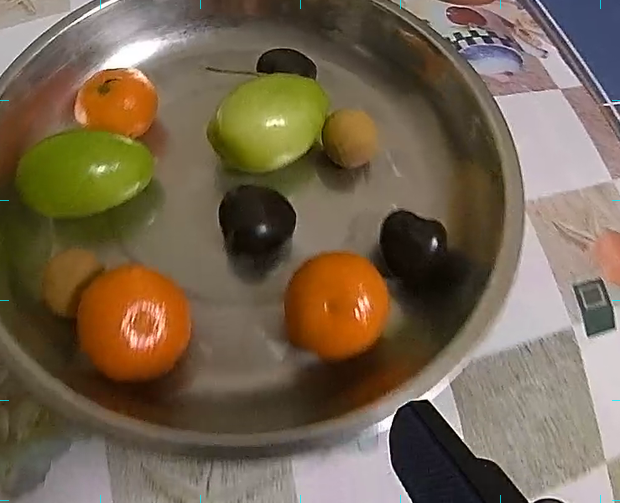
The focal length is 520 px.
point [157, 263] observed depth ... 202 mm
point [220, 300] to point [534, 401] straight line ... 137 mm
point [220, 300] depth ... 198 mm
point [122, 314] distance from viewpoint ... 160 mm
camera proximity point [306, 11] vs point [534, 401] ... Point [534, 401]
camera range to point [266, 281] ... 204 mm
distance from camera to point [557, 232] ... 227 mm
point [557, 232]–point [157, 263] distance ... 184 mm
